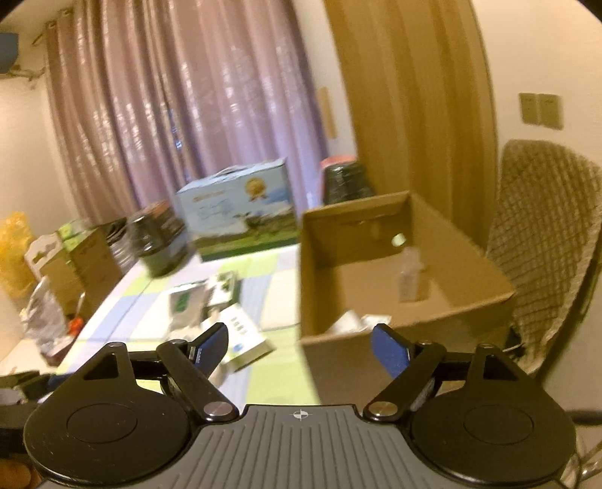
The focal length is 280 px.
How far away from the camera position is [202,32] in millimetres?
1132

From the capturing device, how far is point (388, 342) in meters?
0.110

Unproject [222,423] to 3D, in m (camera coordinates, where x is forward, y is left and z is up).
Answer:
(0.053, 0.017, -0.036)

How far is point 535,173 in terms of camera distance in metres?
0.517

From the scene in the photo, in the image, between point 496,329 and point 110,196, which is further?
point 110,196

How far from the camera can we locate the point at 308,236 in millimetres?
504

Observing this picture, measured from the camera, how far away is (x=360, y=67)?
0.624m

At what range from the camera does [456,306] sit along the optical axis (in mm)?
364

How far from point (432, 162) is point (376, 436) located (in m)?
0.869

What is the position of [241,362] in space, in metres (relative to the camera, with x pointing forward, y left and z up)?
(0.382, 0.084, -0.146)

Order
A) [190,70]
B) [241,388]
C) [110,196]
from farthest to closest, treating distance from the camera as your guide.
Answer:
1. [110,196]
2. [190,70]
3. [241,388]

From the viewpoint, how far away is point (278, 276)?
23.11 inches

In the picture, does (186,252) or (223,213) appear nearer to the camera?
(223,213)

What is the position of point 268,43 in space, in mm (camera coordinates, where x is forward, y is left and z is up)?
(1171, 169, 1165)

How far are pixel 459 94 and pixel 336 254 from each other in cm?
65.1

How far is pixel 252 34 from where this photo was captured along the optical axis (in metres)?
1.146

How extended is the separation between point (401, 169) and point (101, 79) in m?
1.830

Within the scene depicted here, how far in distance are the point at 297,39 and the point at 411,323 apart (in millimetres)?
1565

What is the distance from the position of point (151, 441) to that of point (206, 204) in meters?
0.651

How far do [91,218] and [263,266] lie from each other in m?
1.804

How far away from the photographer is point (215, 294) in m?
0.516

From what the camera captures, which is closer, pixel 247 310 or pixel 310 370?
pixel 310 370

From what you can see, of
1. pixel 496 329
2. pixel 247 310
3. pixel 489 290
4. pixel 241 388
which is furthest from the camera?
pixel 247 310
